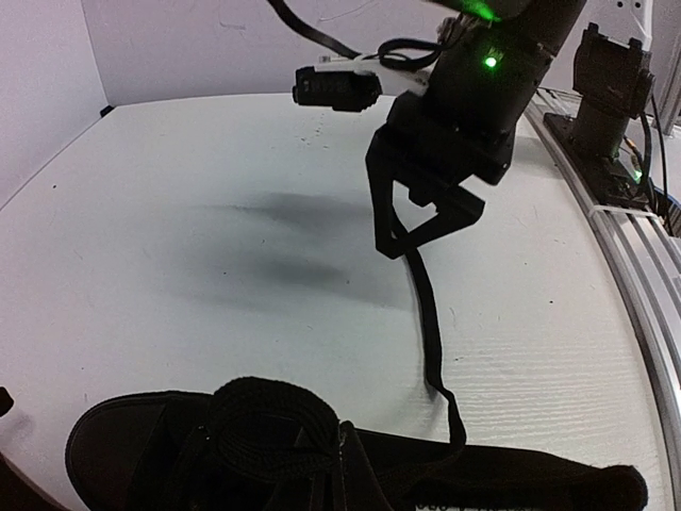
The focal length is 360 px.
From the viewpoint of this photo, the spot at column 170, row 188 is 34 centimeters away.
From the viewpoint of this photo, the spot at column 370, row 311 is 23 centimeters away.
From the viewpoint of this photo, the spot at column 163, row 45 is 51 centimeters away.
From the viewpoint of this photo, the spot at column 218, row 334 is 22 centimeters away.
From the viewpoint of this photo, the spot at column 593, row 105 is 30 centimeters away.
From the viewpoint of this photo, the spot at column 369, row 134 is 40 centimeters away.
